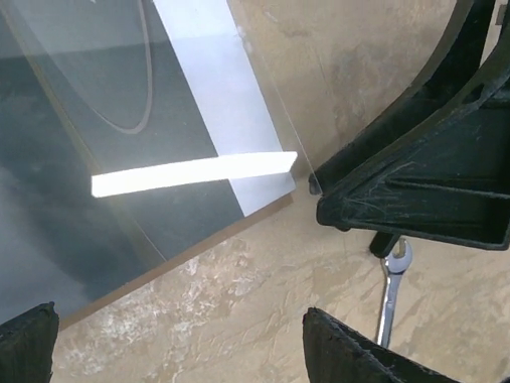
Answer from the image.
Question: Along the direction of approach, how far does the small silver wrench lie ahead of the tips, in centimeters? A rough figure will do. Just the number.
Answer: 11

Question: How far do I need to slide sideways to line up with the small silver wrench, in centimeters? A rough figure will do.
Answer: right 14

